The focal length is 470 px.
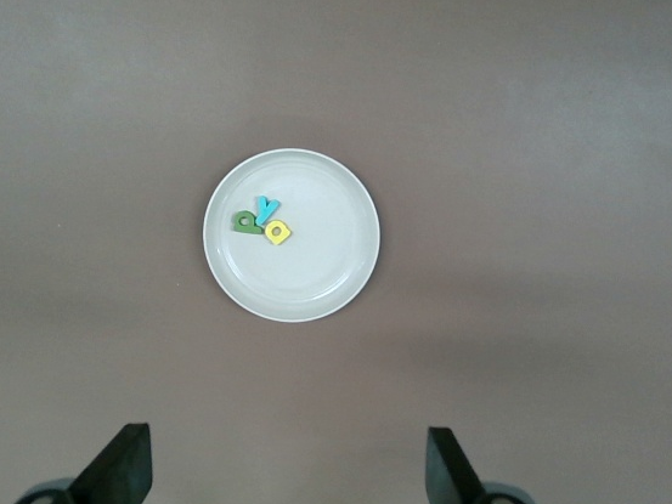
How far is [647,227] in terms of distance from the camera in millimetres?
572

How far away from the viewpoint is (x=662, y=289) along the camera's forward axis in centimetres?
58.9

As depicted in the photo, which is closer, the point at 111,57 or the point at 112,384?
the point at 111,57

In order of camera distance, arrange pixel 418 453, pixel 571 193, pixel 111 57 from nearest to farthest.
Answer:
pixel 111 57 → pixel 571 193 → pixel 418 453

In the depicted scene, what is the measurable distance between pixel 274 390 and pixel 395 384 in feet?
0.510

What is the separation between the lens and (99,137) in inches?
20.54

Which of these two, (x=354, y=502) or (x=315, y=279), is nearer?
(x=315, y=279)

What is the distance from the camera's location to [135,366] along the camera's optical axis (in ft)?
1.897

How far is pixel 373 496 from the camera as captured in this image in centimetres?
63.1

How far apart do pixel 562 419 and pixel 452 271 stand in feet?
0.848

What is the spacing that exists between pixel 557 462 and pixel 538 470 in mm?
27

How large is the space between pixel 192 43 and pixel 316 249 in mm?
263

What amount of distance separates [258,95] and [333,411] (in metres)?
0.396

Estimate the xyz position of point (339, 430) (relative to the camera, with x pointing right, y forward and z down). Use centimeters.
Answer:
(0.4, 60.9, 23.4)

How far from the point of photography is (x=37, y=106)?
51.2cm

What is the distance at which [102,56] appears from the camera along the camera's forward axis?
19.88 inches

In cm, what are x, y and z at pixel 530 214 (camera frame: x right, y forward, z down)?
(22.9, 56.2, -4.4)

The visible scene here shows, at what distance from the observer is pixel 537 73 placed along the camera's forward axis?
0.530m

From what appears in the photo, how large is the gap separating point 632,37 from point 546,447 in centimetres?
51.1

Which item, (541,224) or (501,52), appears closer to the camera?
(501,52)

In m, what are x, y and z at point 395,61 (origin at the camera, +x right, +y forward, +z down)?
(0.065, 0.521, -0.208)

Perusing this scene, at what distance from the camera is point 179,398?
590mm

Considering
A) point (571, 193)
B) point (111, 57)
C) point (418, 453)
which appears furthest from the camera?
point (418, 453)
